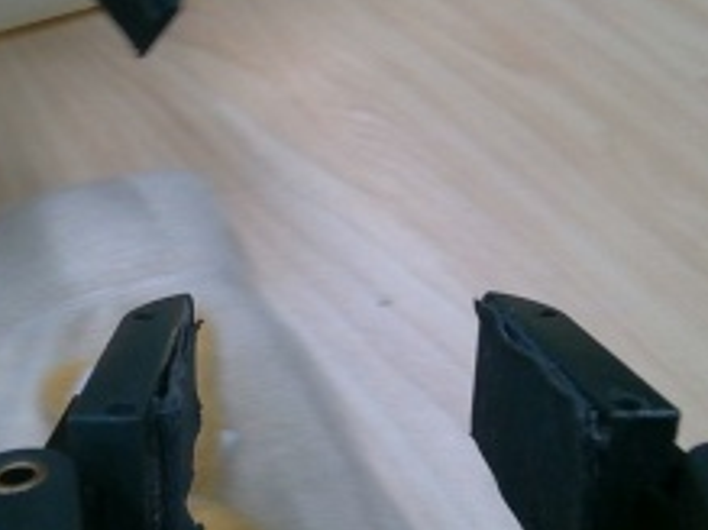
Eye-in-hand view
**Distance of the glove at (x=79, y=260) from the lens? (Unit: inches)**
6.9 inches

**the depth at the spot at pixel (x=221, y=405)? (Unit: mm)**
161 millimetres

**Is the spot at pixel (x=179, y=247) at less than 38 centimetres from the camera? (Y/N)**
Y

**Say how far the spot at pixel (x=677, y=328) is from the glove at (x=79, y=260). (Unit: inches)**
7.1 inches

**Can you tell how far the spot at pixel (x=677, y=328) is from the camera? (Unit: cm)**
23.1 centimetres

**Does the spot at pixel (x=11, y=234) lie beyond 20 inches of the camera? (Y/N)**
N

